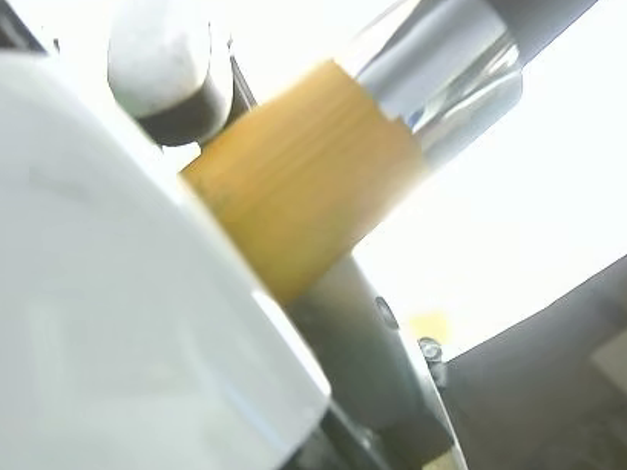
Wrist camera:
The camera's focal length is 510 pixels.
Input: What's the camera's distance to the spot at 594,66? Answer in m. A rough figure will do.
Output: 0.47 m
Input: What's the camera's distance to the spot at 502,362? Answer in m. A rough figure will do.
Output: 2.03 m
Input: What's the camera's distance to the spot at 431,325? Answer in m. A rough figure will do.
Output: 0.37 m
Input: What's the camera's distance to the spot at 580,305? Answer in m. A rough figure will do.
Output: 2.01 m
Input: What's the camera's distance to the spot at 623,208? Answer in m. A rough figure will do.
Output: 0.63 m
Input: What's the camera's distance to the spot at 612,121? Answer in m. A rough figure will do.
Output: 0.53 m
